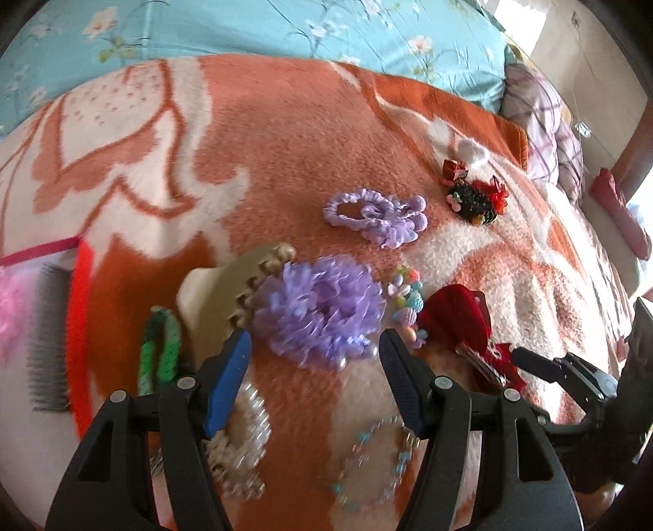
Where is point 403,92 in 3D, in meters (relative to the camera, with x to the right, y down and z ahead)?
(0.163, -0.319, 0.359)

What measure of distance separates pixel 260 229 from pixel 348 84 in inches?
11.94

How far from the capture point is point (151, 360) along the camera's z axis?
0.475 feet

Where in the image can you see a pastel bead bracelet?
[408,304]

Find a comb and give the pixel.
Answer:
(49, 339)

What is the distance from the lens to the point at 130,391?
134mm

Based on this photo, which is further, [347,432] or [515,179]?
[515,179]

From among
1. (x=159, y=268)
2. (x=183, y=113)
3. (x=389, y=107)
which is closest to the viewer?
(x=159, y=268)

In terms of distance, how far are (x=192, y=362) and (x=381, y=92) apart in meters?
0.454

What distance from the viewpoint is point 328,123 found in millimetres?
281

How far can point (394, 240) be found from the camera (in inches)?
7.92

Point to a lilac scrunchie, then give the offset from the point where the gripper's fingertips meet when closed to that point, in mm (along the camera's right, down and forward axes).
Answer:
(376, 215), offset (54, -80, 79)

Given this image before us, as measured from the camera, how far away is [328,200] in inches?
9.15

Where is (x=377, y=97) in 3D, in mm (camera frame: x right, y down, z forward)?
(106, -281, 339)

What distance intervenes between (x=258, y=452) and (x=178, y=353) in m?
0.086

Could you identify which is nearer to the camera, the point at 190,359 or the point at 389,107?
the point at 190,359

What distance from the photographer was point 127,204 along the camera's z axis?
200 mm

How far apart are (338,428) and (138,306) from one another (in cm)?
17.5

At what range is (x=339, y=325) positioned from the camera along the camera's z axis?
0.475 feet

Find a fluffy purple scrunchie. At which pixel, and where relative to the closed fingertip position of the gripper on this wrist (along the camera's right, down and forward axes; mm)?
[323, 311], offset (6, -9, 19)

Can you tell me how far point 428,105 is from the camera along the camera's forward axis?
382mm
